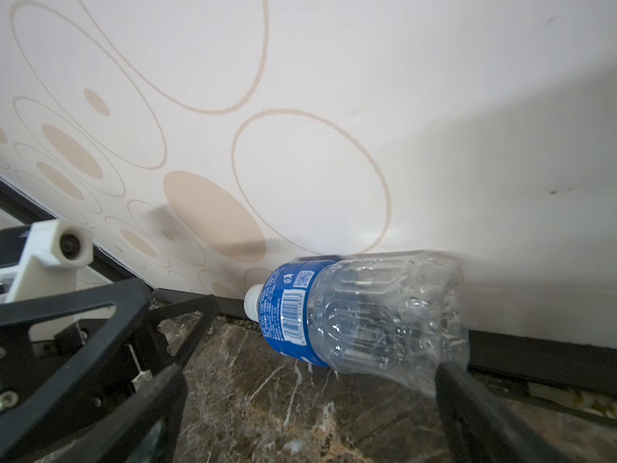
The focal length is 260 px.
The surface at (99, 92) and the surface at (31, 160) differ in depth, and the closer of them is the surface at (99, 92).
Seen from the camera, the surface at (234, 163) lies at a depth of 16.5 cm.
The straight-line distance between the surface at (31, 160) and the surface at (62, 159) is 8.5 cm.
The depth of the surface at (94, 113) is 19.0 cm.
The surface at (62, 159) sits 27.5 cm from the camera.
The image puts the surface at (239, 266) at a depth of 28.0 cm.
